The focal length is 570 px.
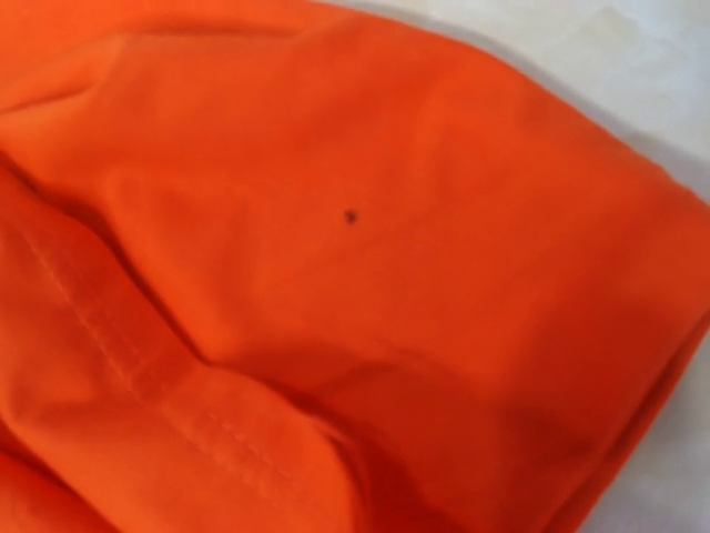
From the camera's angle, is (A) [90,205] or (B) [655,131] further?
(A) [90,205]

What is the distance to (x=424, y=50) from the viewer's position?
0.384ft

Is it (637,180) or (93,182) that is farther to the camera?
(93,182)

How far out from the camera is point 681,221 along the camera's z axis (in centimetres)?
10.1

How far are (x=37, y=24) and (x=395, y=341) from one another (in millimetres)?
136

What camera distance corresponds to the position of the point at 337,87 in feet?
0.392

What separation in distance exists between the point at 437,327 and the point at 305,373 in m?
0.032

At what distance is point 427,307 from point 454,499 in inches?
1.70

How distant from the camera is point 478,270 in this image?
0.387ft

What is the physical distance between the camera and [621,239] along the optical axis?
106 millimetres

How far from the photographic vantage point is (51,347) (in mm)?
123

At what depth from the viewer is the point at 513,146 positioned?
0.370 ft

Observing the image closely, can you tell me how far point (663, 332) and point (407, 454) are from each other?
0.196 ft

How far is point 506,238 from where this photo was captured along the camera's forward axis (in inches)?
4.56

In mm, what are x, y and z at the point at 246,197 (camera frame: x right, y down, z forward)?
(-24, -16, 129)

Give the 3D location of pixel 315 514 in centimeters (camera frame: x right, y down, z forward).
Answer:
(-0.7, 5.4, 11.7)

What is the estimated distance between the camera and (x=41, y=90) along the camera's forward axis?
0.135 metres

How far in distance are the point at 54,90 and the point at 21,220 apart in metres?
0.035

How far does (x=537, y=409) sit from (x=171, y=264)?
0.089 meters

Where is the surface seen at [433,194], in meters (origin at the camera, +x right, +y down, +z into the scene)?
(0.018, -0.015, 0.120)

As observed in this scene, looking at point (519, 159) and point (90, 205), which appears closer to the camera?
point (519, 159)
